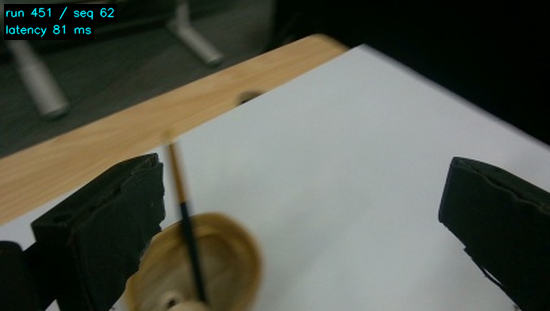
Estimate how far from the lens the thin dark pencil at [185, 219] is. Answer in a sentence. In this image, the depth of the thin dark pencil at [185, 219] is roughly 16.6cm.
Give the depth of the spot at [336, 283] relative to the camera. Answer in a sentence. The spot at [336, 283] appears at a camera distance of 23.8cm.
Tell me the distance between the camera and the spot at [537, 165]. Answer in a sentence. In this image, the depth of the spot at [537, 165] is roughly 37.0cm.
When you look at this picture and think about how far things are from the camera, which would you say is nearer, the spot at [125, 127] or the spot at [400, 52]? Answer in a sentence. Of the spot at [125, 127] and the spot at [400, 52], the shallower in depth is the spot at [125, 127].
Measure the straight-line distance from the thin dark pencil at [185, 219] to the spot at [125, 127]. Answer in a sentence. A straight line from the thin dark pencil at [185, 219] to the spot at [125, 127] would be 23.4cm long.
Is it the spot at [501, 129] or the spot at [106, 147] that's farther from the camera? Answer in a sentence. Between the spot at [501, 129] and the spot at [106, 147], the more distant from the lens is the spot at [501, 129].
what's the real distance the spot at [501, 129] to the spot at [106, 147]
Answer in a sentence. As the crow flies, the spot at [501, 129] to the spot at [106, 147] is 53.6cm.
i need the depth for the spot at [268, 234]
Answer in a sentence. In camera coordinates, the spot at [268, 234] has a depth of 25.7cm.
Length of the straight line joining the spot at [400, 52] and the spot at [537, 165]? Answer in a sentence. The distance from the spot at [400, 52] to the spot at [537, 165] is 88.7cm.
